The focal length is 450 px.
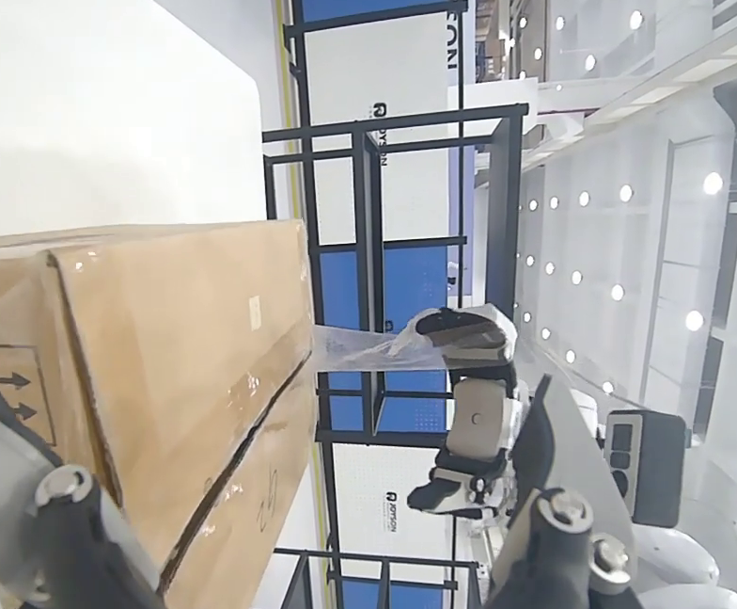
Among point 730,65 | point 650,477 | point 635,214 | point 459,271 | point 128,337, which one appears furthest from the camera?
point 635,214

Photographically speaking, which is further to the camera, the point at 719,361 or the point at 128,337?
the point at 719,361

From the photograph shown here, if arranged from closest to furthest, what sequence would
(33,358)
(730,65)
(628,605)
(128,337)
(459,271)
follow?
(628,605), (33,358), (128,337), (459,271), (730,65)

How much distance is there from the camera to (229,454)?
0.700ft

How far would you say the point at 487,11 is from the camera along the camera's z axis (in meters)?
5.223

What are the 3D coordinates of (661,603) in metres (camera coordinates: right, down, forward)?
(0.319, 0.319, 0.464)

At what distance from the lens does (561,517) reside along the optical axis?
7.7 cm

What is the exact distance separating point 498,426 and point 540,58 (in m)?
6.362

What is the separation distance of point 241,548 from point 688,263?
216.35 inches

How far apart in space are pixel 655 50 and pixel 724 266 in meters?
2.070

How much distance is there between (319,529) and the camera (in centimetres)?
339.0

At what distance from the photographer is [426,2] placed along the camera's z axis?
284.5 cm

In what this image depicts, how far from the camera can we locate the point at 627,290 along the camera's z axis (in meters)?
5.375

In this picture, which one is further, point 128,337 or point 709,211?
point 709,211

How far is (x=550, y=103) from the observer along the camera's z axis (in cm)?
508.8

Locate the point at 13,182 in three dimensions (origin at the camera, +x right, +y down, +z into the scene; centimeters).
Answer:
(-23.1, -8.2, 27.6)

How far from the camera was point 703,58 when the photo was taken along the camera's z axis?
4012 millimetres

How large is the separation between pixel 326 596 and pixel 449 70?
3666 mm

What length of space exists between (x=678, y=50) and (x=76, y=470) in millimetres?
5506

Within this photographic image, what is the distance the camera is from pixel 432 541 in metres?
3.329

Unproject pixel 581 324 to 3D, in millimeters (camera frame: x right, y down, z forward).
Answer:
(2679, 256, 5936)

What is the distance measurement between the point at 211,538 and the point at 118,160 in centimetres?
34.3

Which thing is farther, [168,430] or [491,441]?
[491,441]
